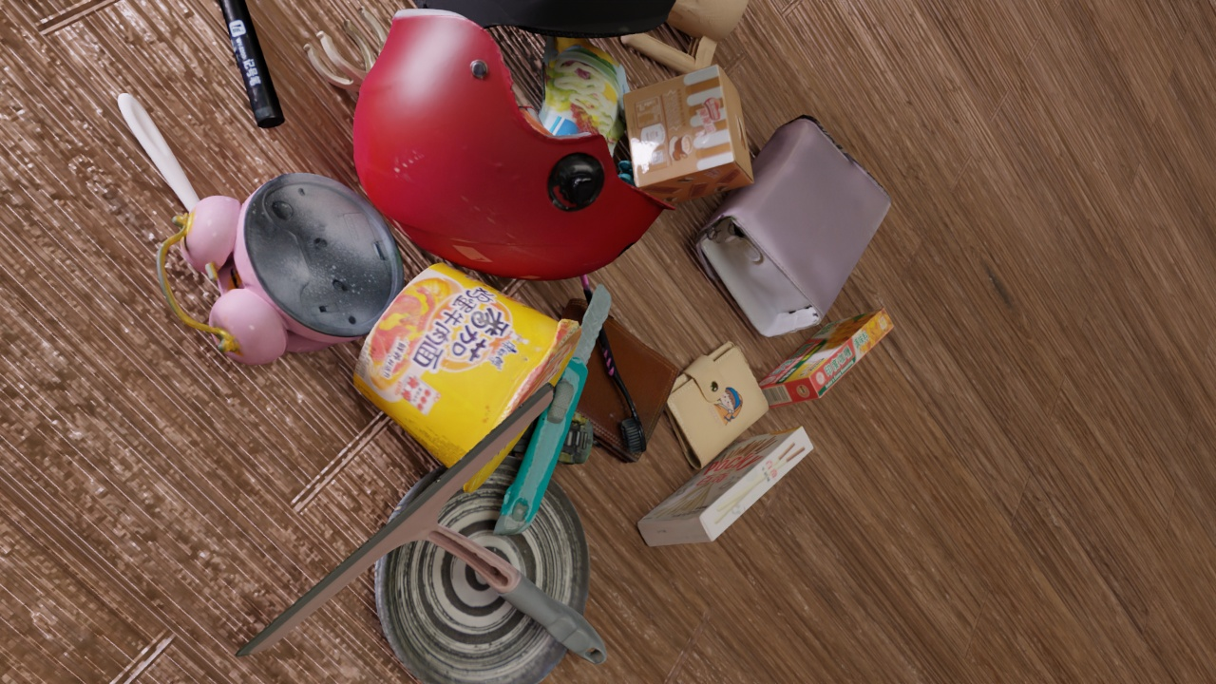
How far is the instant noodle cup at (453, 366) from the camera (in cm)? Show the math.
Edges: (571, 321), (444, 465)
Actual size ~ 13.4 cm
Size in pixels = sqrt((571 - 444)**2 + (465 - 321)**2) = 192 px
Focal length ~ 870 px
Depth = focal length * actual size / size in pixels = 870 * 13.4 / 192 = 60.7 cm
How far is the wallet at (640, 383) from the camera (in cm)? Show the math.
Edges: (560, 315), (672, 387)
Actual size ~ 11.4 cm
Size in pixels = sqrt((672 - 560)**2 + (387 - 315)**2) = 133 px
Depth = focal length * actual size / size in pixels = 870 * 11.4 / 133 = 74.6 cm
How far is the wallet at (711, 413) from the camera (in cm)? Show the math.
Edges: (692, 361), (735, 441)
Actual size ~ 8.5 cm
Size in pixels = sqrt((735 - 692)**2 + (441 - 361)**2) = 91 px
Depth = focal length * actual size / size in pixels = 870 * 8.5 / 91 = 81.3 cm
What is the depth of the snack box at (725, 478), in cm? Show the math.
Edges: (656, 546), (802, 427)
Actual size ~ 16.7 cm
Size in pixels = sqrt((802 - 656)**2 + (546 - 427)**2) = 188 px
Depth = focal length * actual size / size in pixels = 870 * 16.7 / 188 = 77.3 cm
